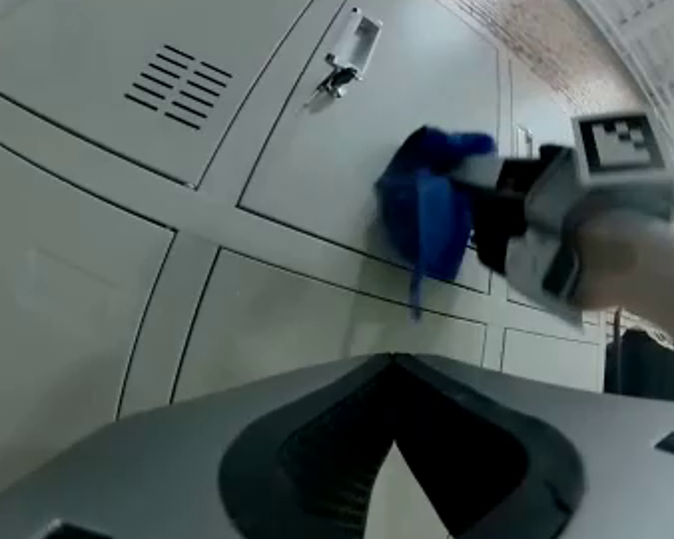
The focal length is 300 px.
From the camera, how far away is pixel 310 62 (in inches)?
9.26

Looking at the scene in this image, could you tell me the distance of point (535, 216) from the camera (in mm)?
164

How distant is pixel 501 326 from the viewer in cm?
29.4

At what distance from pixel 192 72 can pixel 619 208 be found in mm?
318

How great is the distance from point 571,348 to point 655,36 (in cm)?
482.0

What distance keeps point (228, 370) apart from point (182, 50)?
0.787 ft

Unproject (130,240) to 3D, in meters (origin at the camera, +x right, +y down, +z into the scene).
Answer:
(-0.133, -0.013, 0.183)

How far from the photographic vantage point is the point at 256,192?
214 mm

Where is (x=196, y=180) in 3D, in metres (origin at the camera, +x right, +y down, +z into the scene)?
(-0.099, -0.057, 0.200)

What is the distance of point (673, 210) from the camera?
110mm

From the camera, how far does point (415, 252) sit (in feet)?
0.761

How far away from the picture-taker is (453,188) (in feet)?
0.760

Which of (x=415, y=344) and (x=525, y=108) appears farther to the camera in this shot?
(x=525, y=108)

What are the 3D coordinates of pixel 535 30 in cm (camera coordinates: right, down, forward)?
(123.8, -150.3, 125.7)

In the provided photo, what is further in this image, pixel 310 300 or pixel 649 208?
pixel 310 300

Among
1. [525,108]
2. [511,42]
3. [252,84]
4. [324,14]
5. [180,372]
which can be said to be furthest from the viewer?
[511,42]

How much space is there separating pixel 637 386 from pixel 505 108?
1.173 meters

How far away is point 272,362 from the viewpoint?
0.211m

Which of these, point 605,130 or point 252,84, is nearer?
point 605,130

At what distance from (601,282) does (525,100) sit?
0.386 m

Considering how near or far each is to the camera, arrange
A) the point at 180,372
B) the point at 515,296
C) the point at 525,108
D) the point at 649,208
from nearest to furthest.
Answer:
the point at 649,208 → the point at 180,372 → the point at 515,296 → the point at 525,108

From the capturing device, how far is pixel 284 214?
221 millimetres

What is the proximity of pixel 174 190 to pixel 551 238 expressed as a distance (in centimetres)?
25.2
